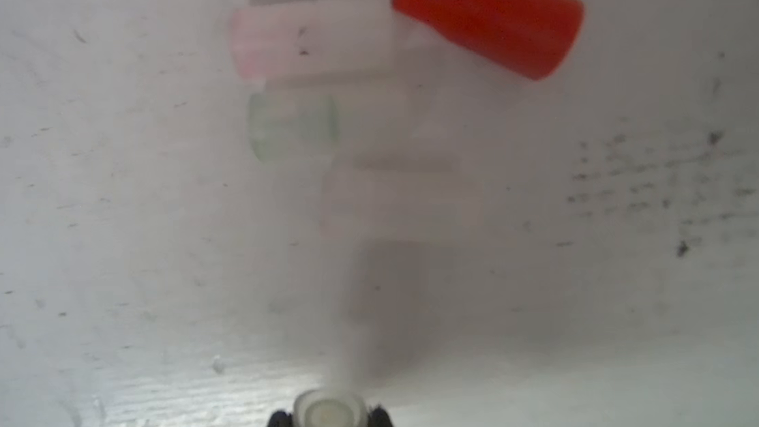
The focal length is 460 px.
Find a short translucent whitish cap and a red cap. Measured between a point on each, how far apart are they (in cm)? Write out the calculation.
Short translucent whitish cap: pixel (402, 195), depth ~ 11.3 cm
Red cap: pixel (515, 21), depth ~ 9.6 cm
Gap in the image plane ~ 4.1 cm
Depth gap = 11.3 - 9.6 = 1.7 cm
Straight-line distance = sqrt(gap in the image plane**2 + depth gap**2) = sqrt(4.1**2 + 1.7**2) = 4.4 cm
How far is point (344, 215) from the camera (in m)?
0.116
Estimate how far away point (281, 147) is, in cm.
11.4
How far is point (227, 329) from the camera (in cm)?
12.1
